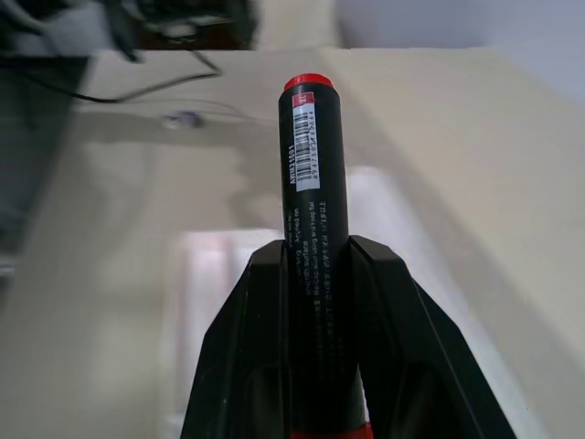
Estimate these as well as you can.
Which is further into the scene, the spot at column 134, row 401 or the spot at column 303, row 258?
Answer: The spot at column 134, row 401.
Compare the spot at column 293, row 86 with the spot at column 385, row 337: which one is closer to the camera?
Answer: The spot at column 385, row 337.
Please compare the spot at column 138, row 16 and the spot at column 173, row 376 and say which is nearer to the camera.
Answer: The spot at column 173, row 376.
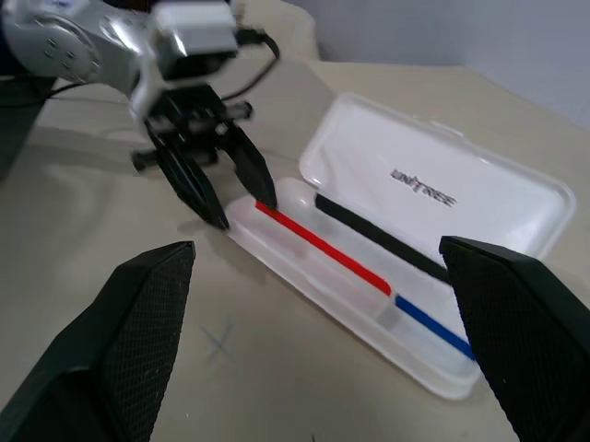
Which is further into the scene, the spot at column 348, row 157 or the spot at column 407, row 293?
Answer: The spot at column 348, row 157.
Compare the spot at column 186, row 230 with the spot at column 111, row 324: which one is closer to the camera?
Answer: The spot at column 111, row 324.
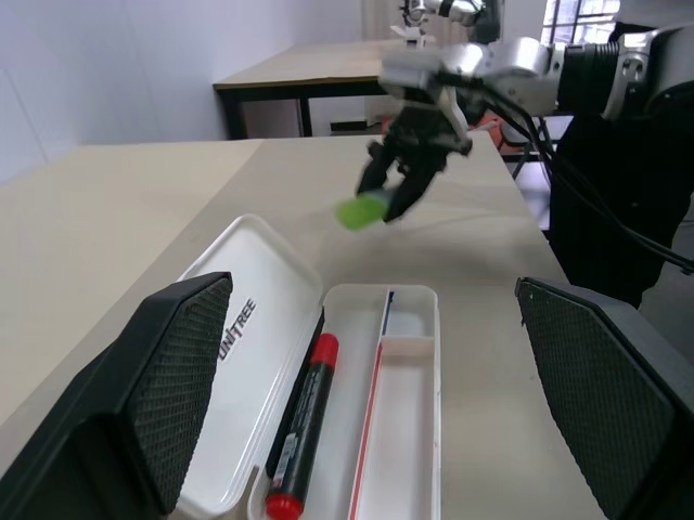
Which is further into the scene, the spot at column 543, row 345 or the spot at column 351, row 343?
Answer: The spot at column 351, row 343.
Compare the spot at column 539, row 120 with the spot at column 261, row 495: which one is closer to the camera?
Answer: The spot at column 261, row 495.
